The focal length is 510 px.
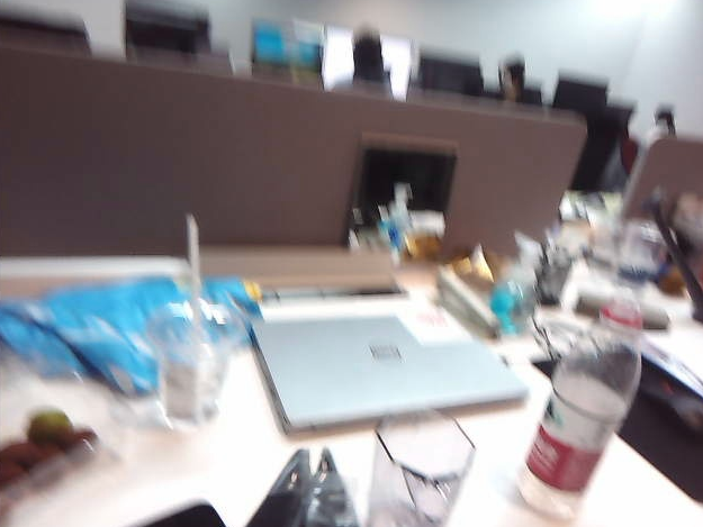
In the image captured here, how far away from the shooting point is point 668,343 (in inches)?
33.26

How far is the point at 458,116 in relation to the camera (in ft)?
3.024

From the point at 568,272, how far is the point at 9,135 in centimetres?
91.9

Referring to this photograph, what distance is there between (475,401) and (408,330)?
0.526 feet

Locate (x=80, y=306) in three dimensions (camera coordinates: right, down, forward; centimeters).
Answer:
(-33.3, 5.3, 63.9)

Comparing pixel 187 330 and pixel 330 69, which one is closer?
pixel 187 330

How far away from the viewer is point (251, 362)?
2.117 ft

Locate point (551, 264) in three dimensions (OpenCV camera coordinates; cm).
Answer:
(36.7, 0.2, 92.9)

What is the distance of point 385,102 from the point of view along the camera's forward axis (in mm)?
862

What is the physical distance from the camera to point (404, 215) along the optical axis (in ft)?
3.195

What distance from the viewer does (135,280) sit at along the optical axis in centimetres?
73.4

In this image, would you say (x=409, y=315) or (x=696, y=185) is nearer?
(x=409, y=315)

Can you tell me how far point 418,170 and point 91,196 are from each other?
542 mm

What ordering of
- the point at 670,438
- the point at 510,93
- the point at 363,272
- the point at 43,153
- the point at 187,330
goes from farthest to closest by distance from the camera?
the point at 510,93 → the point at 363,272 → the point at 43,153 → the point at 670,438 → the point at 187,330

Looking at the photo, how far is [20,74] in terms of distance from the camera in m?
0.673

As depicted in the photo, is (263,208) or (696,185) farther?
(696,185)

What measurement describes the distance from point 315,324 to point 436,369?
180 millimetres

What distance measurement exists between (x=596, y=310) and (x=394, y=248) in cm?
39.3

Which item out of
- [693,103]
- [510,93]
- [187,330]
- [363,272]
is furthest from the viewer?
[693,103]

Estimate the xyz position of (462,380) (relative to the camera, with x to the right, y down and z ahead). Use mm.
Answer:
(140, 148, 641)

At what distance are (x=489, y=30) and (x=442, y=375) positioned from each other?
478.2cm

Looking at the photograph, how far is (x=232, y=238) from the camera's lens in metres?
0.870

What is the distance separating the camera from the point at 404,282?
958mm
